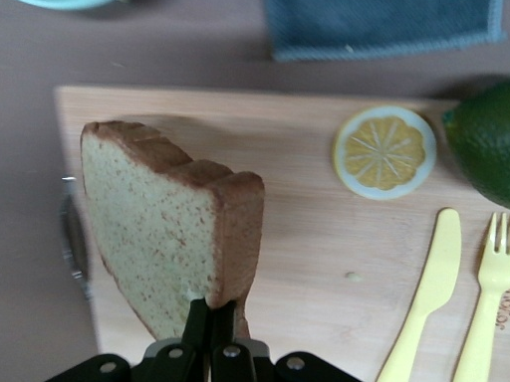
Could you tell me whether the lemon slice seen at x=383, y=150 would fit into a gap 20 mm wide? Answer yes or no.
no
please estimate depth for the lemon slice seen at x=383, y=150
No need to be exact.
approx. 226 mm
